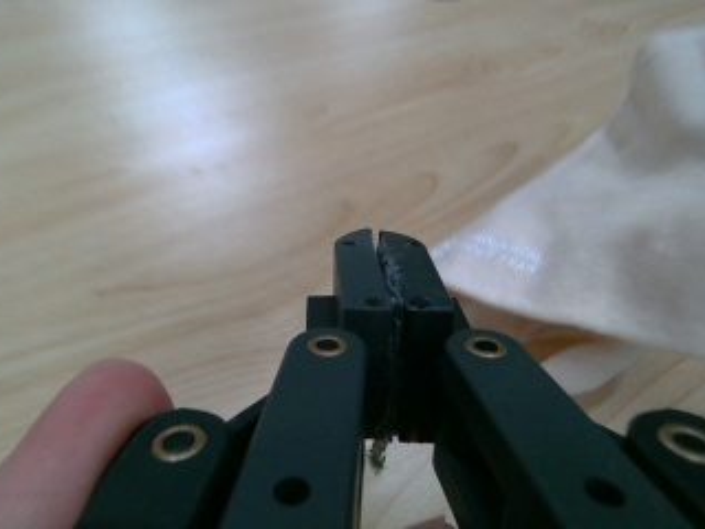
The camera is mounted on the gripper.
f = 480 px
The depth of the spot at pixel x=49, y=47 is 10 in.
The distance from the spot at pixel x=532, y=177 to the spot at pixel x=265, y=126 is 5 in.
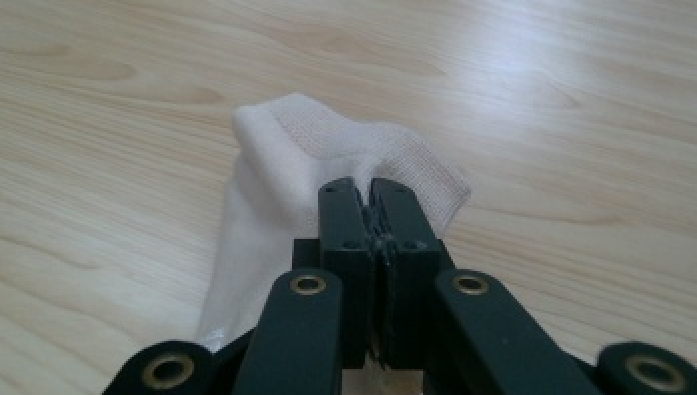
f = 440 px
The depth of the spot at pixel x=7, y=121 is 8 in.
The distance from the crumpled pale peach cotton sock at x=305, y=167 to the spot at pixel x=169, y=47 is 6 in.
